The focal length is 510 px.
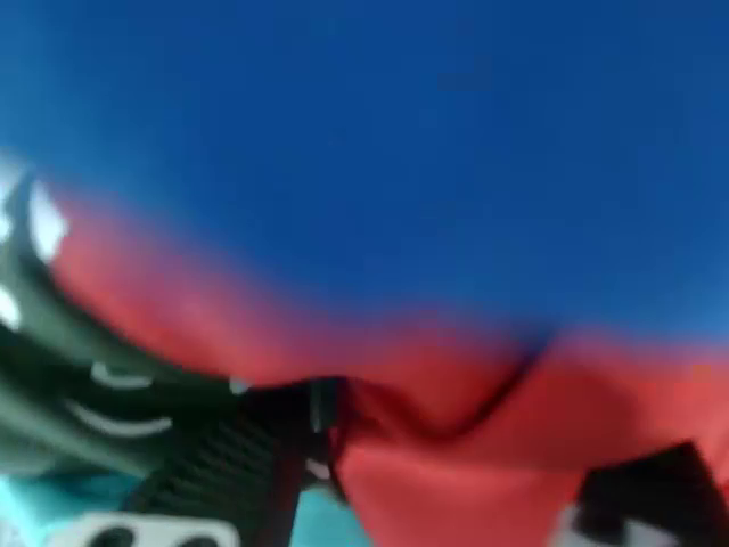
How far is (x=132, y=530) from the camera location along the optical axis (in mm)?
72
